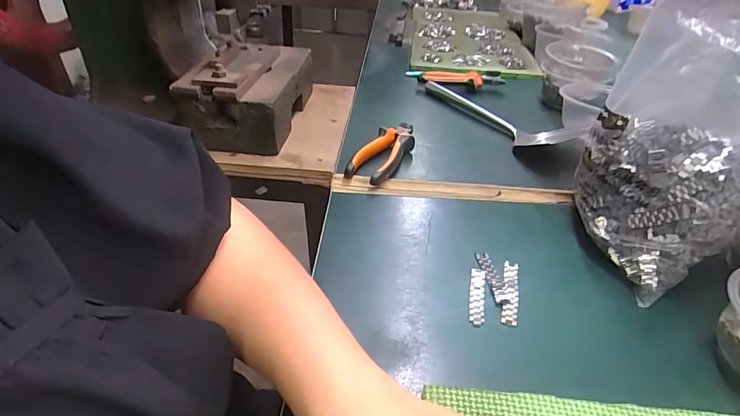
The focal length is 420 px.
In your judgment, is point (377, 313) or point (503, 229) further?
point (503, 229)

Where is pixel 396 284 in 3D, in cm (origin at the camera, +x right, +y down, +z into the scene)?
(2.4, 7.1, 38.7)

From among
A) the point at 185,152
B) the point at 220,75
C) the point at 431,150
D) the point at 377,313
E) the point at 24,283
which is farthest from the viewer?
the point at 431,150

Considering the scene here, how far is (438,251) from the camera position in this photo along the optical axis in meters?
0.431

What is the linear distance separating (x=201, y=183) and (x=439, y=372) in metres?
0.224

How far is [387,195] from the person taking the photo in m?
0.507

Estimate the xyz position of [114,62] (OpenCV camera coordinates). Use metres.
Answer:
(-0.360, -0.205, 0.590)

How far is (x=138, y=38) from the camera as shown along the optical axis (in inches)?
22.04

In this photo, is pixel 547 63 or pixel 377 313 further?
pixel 547 63

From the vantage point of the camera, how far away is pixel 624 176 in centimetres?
39.4

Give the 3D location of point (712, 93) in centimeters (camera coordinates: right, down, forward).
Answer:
(35.6, -11.9, 43.5)

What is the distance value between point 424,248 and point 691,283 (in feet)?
0.843

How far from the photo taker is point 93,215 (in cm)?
20.7

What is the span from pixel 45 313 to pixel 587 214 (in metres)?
0.444

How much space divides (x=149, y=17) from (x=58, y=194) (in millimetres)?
456

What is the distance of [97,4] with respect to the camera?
542 mm

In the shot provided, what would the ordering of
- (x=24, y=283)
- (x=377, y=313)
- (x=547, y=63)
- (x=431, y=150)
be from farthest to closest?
(x=547, y=63) > (x=431, y=150) > (x=377, y=313) > (x=24, y=283)

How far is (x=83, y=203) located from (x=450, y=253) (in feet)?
1.035

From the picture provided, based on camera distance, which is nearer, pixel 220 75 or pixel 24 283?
pixel 24 283

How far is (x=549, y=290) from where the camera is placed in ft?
1.292

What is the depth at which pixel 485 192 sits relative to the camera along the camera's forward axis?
51.3 centimetres

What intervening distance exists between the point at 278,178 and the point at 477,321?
1.090ft

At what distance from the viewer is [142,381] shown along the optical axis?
0.187 m
